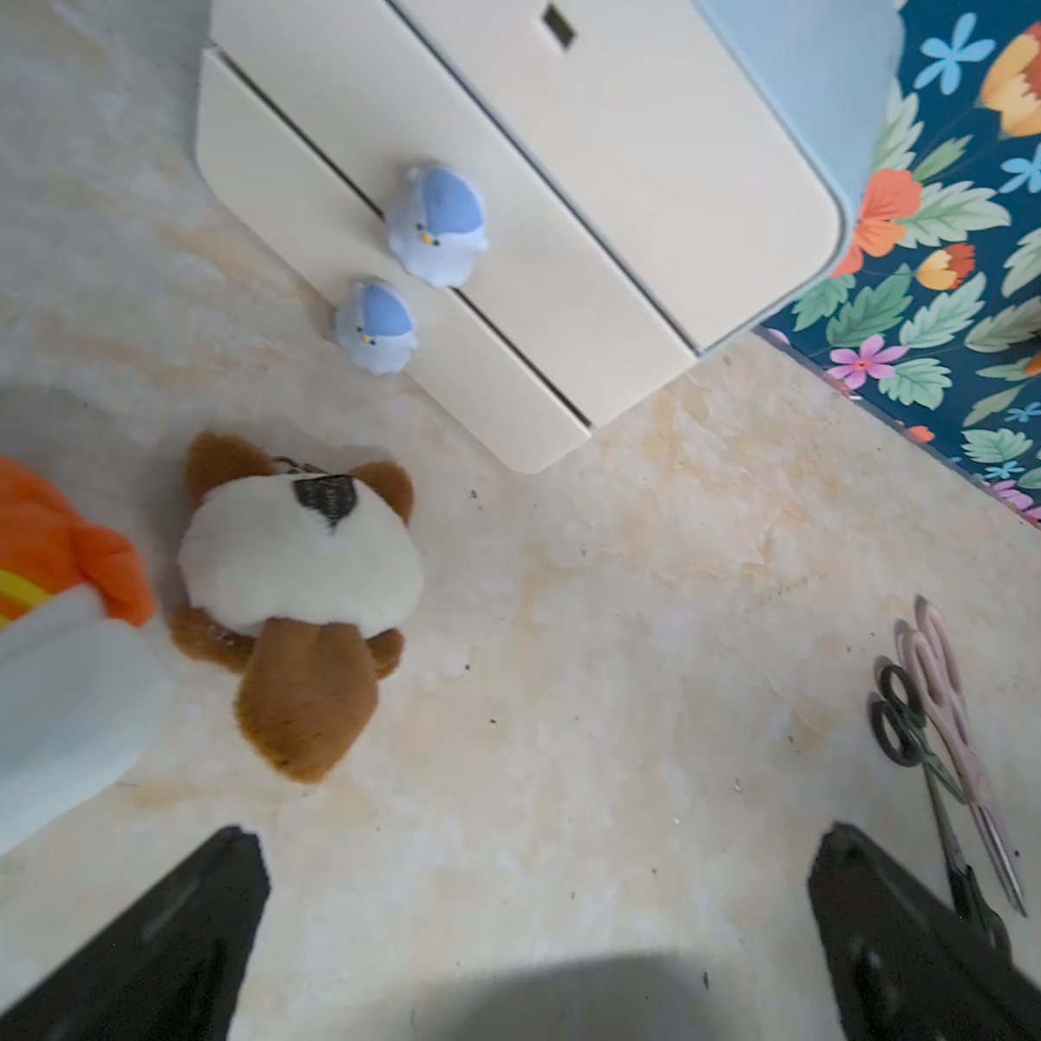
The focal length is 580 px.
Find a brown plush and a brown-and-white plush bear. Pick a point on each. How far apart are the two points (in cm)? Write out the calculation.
Brown plush: pixel (311, 670), depth ≈ 17.0 cm
Brown-and-white plush bear: pixel (300, 558), depth ≈ 17.5 cm
Gap across the image ≈ 3.1 cm
Depth gap = 17.5 - 17.0 = 0.5 cm
Straight-line distance = √(gap across the image² + depth gap²) = √(3.1² + 0.5²) = 3.1 cm
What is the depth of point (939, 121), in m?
0.325
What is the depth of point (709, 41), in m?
0.129
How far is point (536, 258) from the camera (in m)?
0.186
